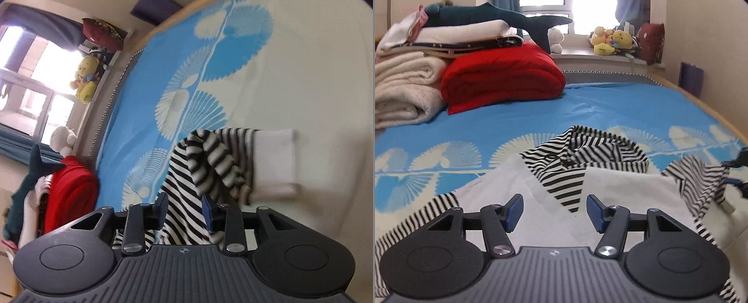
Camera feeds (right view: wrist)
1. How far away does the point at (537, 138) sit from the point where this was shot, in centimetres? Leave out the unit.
57.0
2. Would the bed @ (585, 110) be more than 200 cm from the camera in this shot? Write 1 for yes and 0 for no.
0
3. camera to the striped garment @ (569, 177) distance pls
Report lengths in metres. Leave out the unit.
0.355
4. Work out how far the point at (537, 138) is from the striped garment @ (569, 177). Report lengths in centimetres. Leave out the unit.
25.2
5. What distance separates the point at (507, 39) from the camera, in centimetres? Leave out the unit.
69.8
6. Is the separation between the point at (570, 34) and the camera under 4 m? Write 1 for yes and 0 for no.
1
